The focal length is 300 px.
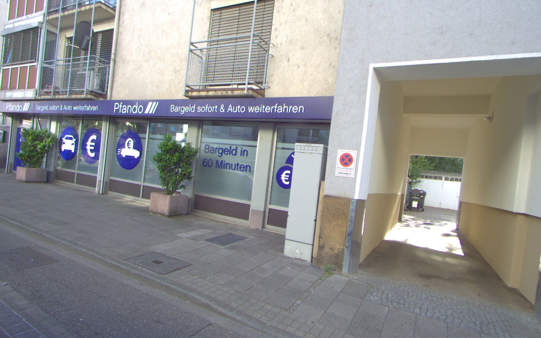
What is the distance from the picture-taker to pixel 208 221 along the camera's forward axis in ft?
23.9

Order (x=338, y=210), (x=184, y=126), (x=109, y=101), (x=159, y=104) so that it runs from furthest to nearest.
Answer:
(x=184, y=126) → (x=109, y=101) → (x=159, y=104) → (x=338, y=210)

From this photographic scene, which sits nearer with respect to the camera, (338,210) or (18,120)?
(338,210)

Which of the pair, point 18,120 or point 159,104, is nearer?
point 159,104

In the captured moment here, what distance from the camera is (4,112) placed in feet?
39.7

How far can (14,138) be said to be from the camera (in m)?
12.7

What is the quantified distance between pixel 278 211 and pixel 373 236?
2082 millimetres

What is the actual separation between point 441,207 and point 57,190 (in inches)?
1084

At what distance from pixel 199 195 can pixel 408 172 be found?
10.3 metres

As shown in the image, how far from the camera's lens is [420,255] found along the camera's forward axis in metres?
6.47

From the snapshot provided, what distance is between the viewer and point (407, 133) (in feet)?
38.3

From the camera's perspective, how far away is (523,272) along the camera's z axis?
4.76m

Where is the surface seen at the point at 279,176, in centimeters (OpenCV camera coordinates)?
(20, 16, 684)

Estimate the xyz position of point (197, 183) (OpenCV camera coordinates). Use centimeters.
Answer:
(-196, 37, 797)

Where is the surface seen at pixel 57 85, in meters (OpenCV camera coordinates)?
(-7.91, -2.98, 11.12)

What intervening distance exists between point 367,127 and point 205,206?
4738 millimetres

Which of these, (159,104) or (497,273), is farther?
(159,104)

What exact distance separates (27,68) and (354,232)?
43.1 ft

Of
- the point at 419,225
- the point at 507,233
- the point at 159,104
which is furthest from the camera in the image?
the point at 419,225

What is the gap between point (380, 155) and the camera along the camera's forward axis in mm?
5943

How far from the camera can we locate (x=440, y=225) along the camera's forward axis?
13671 mm

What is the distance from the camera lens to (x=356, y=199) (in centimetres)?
455

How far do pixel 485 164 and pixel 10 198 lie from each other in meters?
12.5
